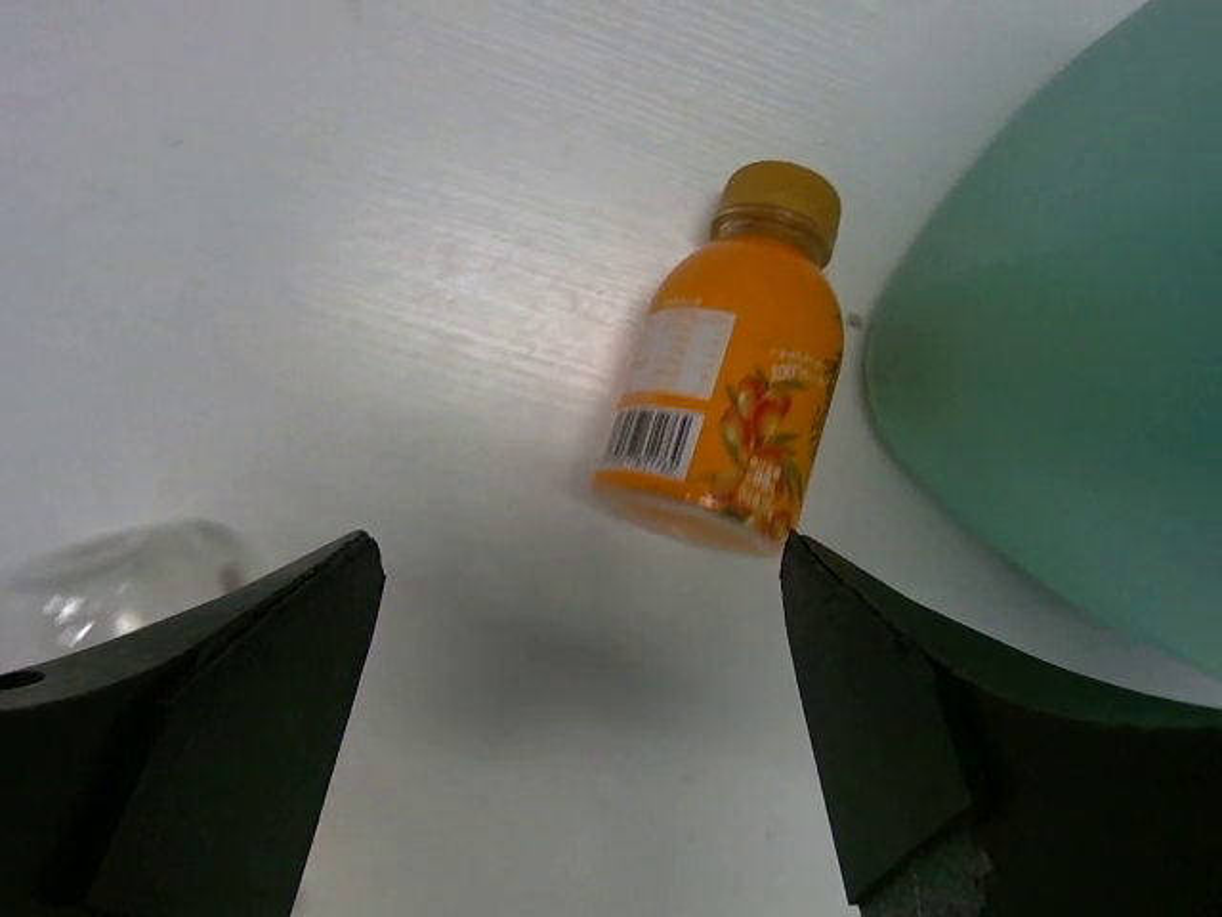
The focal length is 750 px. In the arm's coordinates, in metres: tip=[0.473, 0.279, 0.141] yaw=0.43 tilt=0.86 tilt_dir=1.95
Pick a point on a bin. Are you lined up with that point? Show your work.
Bin: at (1070, 363)
Going straight down, the gripper lands at: (573, 507)
Offset right in the picture: about 0.109 m
Offset up in the picture: about 0.040 m
Picture right, in the arm's axes = (cos(yaw), sin(yaw)) = (cos(0.43), sin(0.43)) = (0.909, 0.417)
Picture up, in the arm's axes = (-sin(yaw), cos(yaw)) = (-0.417, 0.909)
Move = offset right * picture right + offset up * picture up = 0.109 * (0.909, 0.417) + 0.040 * (-0.417, 0.909) = (0.082, 0.082) m
Target = tip + move = (0.473, 0.279) + (0.082, 0.082) = (0.555, 0.361) m
Length of the move = sqrt(0.082^2 + 0.082^2) = 0.116 m
Lined up (within 0.02 m)? 0.116 >= 0.02, so no
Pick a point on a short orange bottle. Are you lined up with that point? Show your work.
Short orange bottle: at (732, 392)
Going straight down, the gripper lands at: (573, 507)
Offset right in the picture: about 0.042 m
Offset up in the picture: about 0.036 m
Picture right, in the arm's axes = (cos(yaw), sin(yaw)) = (cos(0.43), sin(0.43)) = (0.909, 0.417)
Picture up, in the arm's axes = (-sin(yaw), cos(yaw)) = (-0.417, 0.909)
Move = offset right * picture right + offset up * picture up = 0.042 * (0.909, 0.417) + 0.036 * (-0.417, 0.909) = (0.023, 0.050) m
Target = tip + move = (0.473, 0.279) + (0.023, 0.050) = (0.496, 0.329) m
Length of the move = sqrt(0.023^2 + 0.050^2) = 0.055 m
Lined up (within 0.02 m)? 0.055 >= 0.02, so no
